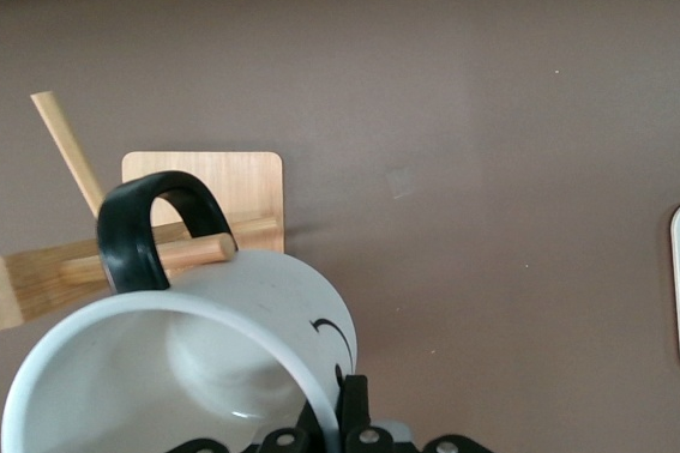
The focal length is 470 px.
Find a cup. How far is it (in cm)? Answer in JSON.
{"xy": [217, 354], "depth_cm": 19.8}
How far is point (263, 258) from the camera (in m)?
0.180
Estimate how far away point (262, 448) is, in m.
0.114
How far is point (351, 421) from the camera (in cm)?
12.9
